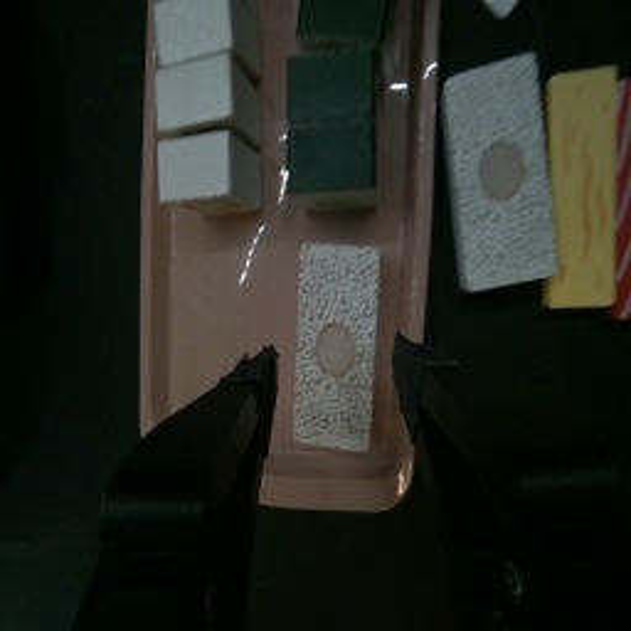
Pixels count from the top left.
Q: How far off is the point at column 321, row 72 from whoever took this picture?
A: 15.3 centimeters or so.
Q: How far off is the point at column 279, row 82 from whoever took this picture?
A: 18.2 centimeters or so.
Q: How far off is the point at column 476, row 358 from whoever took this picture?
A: 17.0 centimeters or so.
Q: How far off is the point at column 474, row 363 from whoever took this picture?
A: 17.0 centimeters or so.
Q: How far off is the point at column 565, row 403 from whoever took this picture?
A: 16.2 centimeters or so.
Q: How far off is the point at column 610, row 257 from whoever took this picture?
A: 15.0 centimeters or so.
